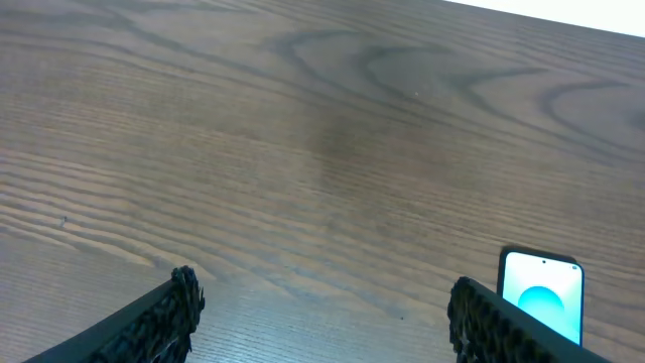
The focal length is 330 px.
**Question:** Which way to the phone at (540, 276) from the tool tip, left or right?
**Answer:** right

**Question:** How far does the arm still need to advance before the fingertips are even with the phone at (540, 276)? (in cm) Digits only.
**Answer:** 16.1

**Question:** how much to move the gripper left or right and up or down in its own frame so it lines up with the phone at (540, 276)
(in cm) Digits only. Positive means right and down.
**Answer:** 20.1, 13.9

